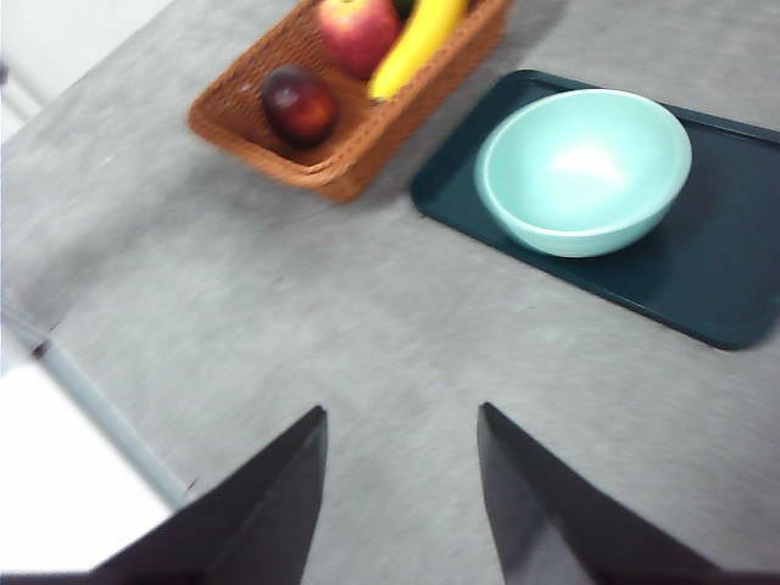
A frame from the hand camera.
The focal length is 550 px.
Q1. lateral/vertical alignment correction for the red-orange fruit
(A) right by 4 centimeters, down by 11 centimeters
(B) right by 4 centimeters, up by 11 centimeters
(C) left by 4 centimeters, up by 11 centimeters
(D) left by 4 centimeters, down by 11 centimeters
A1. C

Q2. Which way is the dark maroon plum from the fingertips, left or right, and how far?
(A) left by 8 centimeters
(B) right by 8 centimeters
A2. A

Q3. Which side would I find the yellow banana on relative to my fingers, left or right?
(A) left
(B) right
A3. B

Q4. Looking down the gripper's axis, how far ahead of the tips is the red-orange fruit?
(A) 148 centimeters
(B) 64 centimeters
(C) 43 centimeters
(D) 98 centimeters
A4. C

